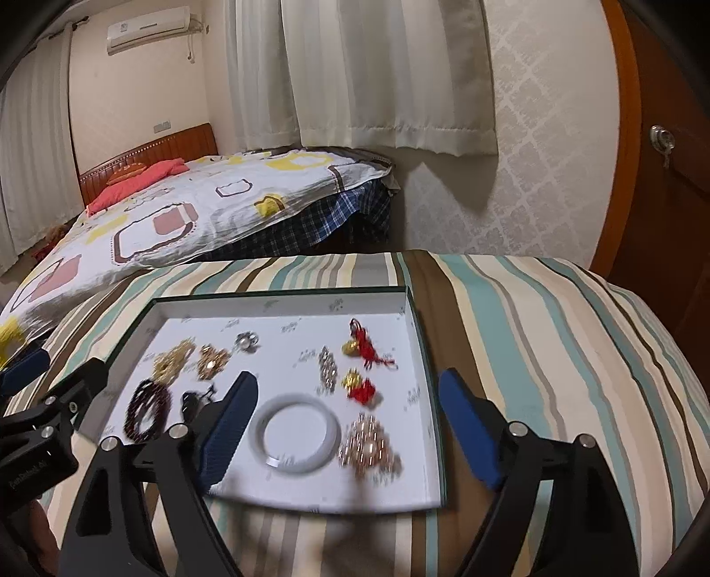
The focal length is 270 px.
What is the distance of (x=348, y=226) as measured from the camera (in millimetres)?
796

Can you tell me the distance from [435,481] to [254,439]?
0.134 m

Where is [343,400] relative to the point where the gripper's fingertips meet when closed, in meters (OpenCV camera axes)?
(-0.004, 0.042, 0.086)

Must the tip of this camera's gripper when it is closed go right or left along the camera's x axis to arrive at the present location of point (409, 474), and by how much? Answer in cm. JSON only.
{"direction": "right", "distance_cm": 4.3}

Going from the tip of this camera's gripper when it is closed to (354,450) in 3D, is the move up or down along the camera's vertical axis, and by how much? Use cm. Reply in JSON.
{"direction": "down", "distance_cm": 6.4}

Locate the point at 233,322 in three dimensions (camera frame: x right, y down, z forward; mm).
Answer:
(-133, 21, 301)

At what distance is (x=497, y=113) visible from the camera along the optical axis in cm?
50.5

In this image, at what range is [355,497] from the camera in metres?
0.149

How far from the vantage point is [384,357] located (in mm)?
248

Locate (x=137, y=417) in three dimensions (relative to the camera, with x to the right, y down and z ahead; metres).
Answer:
(-0.202, 0.110, 0.188)

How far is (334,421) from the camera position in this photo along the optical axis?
195 mm

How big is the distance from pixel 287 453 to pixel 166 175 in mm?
2178

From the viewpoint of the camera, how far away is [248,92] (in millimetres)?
1034

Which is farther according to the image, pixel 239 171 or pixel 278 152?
pixel 278 152

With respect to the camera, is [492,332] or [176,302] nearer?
[492,332]

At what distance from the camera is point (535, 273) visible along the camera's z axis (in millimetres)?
352

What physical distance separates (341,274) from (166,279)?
0.328 meters

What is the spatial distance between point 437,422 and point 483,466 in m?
0.099

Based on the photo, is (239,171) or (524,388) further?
(239,171)

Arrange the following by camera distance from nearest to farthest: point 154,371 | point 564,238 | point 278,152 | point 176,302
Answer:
point 154,371 → point 176,302 → point 564,238 → point 278,152

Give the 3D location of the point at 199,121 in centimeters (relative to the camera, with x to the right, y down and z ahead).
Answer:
(-143.9, -178.0, 191.1)

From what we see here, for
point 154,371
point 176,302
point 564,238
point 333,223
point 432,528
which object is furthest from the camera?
point 333,223

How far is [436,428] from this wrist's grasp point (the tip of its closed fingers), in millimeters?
80

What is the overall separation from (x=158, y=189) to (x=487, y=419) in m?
1.576

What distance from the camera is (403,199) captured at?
0.920 meters

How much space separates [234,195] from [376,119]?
0.499 m

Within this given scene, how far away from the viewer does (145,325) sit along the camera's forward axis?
0.925 feet
